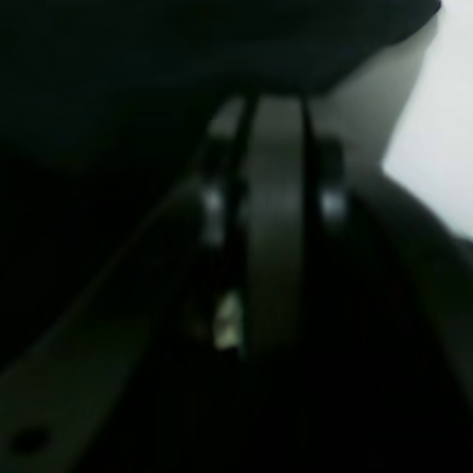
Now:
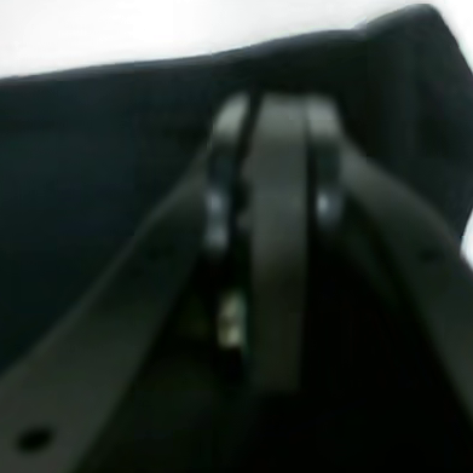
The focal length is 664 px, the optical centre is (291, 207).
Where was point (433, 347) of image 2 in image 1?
on the gripper
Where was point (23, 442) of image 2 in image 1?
on the gripper
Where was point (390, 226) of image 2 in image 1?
on the gripper
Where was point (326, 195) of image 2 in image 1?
on the gripper
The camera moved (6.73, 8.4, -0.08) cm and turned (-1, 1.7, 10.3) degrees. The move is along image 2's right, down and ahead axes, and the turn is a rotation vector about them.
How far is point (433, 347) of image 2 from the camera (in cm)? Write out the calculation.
Same point in image 1: it moves with the camera, so can't triangulate
Estimated depth ≈ 7.1 cm
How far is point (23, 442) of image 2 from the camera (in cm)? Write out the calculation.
Same point in image 1: it moves with the camera, so can't triangulate
Estimated depth ≈ 5.9 cm
